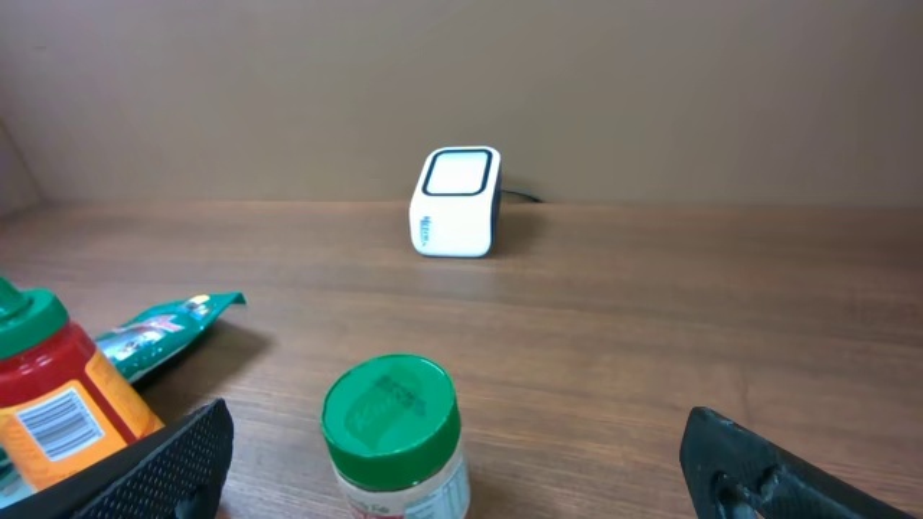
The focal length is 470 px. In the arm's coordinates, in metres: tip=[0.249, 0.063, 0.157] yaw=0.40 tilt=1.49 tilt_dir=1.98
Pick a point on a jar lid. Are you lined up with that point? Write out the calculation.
Jar lid: pixel (390, 420)
Where the gripper would land if it went straight down: below the image
Offset right in the image ≈ -0.039 m
Offset up in the image ≈ 0.084 m
Image right, in the arm's axes = (cos(yaw), sin(yaw)) = (cos(0.40), sin(0.40)) = (0.921, 0.389)
Image up, in the arm's axes = (-sin(yaw), cos(yaw)) = (-0.389, 0.921)
Move = offset right × image right + offset up × image up = -0.039 × (0.921, 0.389) + 0.084 × (-0.389, 0.921) = (-0.069, 0.062) m
Target = tip + move = (0.249, 0.063) + (-0.069, 0.062) = (0.180, 0.125) m
Distance to move = √((-0.069)² + 0.062²) = 0.093 m
Lined up (within 0.02 m)? 0.093 ≥ 0.02, so no
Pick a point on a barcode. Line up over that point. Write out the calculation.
Barcode: pixel (59, 423)
Where the gripper would land if it went straight down: below the image
Offset right in the image ≈ -0.206 m
Offset up in the image ≈ 0.091 m
Image right, in the arm's axes = (cos(yaw), sin(yaw)) = (cos(0.40), sin(0.40)) = (0.921, 0.389)
Image up, in the arm's axes = (-sin(yaw), cos(yaw)) = (-0.389, 0.921)
Move = offset right × image right + offset up × image up = -0.206 × (0.921, 0.389) + 0.091 × (-0.389, 0.921) = (-0.225, 0.004) m
Target = tip + move = (0.249, 0.063) + (-0.225, 0.004) = (0.024, 0.067) m
Distance to move = √((-0.225)² + 0.004²) = 0.225 m
Already lined up (within 0.02 m)? 0.225 ≥ 0.02, so no
